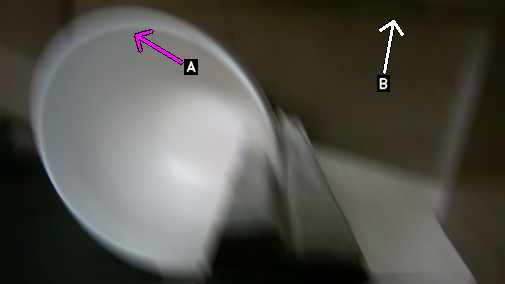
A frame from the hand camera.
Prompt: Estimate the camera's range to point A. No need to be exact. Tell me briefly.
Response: Point A sits about 11 centimeters away.

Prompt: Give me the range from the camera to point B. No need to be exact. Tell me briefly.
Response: I'd estimate 57 centimeters.

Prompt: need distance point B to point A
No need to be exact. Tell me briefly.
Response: Somewhere around 63 centimeters.

